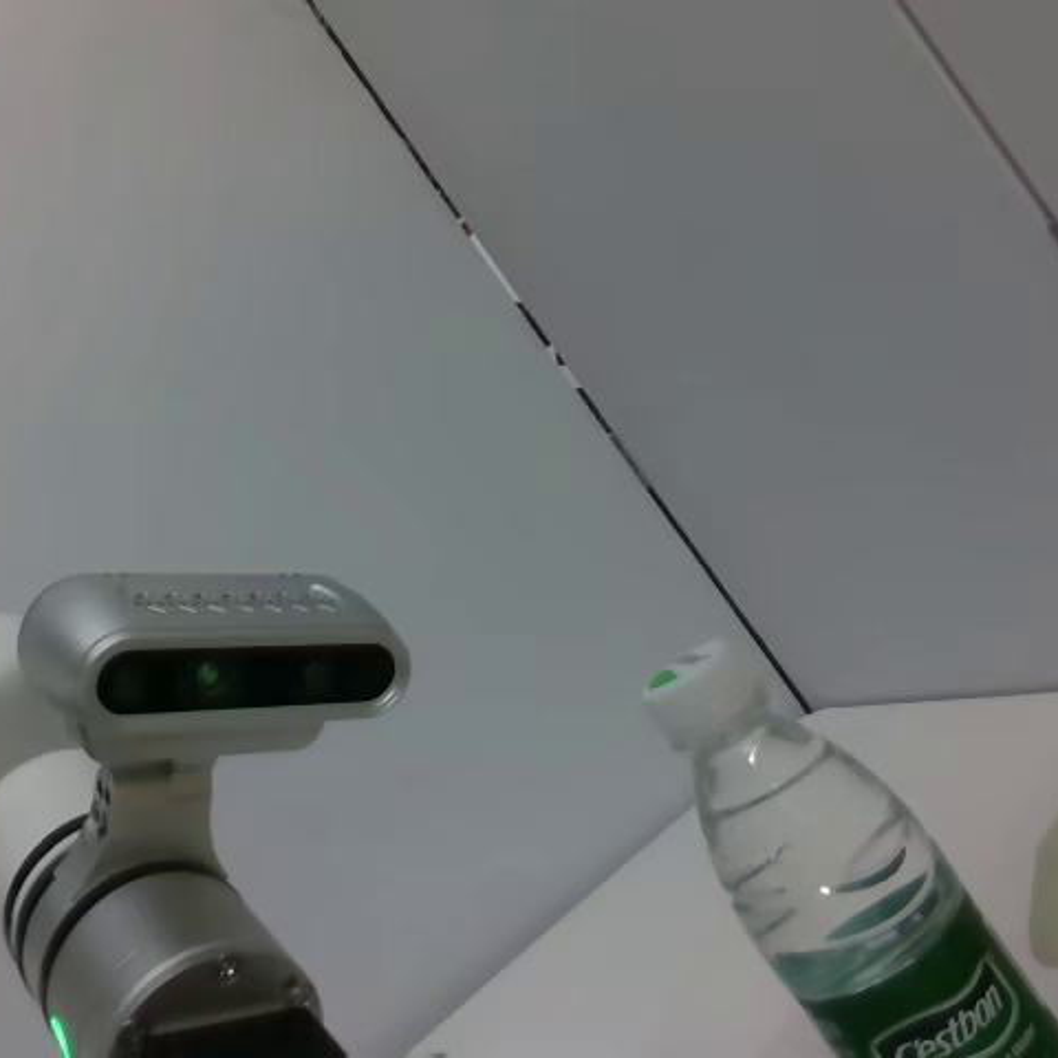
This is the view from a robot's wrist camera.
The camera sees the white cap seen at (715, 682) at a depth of 38.0 centimetres.
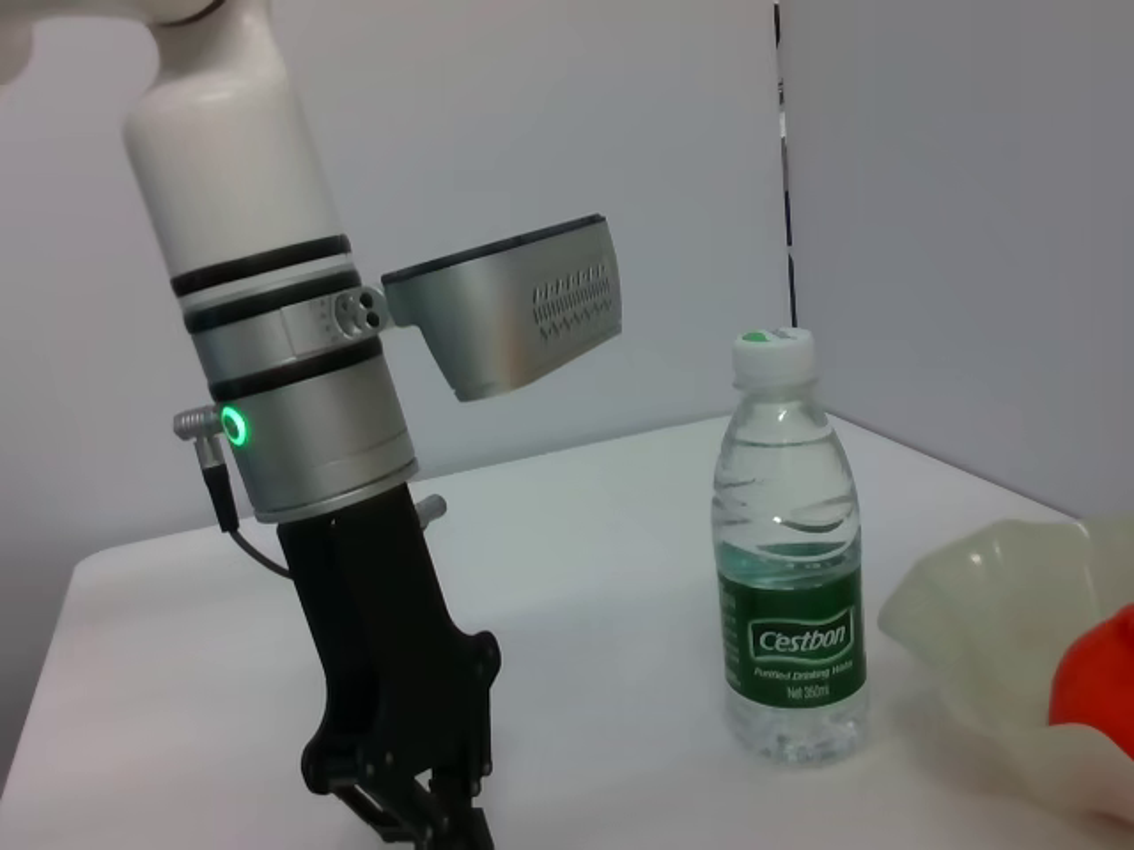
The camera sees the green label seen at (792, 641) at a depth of 43.0 centimetres.
